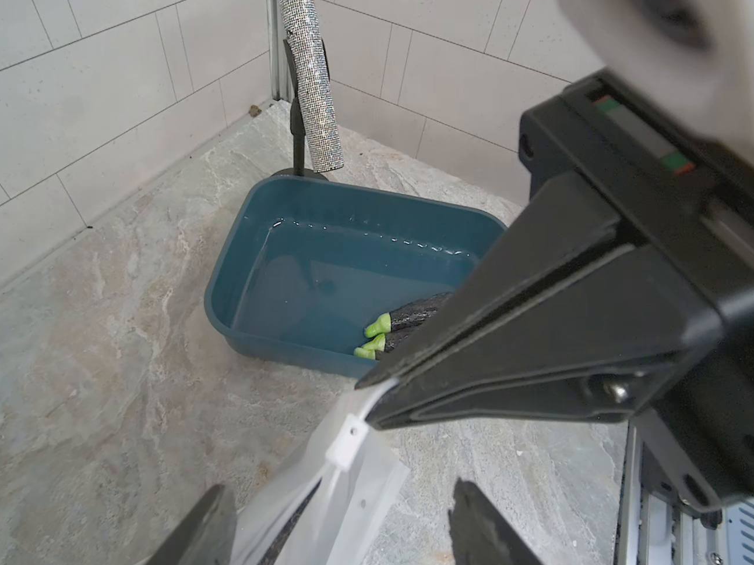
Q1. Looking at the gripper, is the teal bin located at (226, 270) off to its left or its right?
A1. left

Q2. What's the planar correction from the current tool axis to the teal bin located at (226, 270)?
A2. left by 137 millimeters and down by 113 millimeters

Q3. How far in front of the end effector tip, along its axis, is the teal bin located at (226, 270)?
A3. 339 millimeters

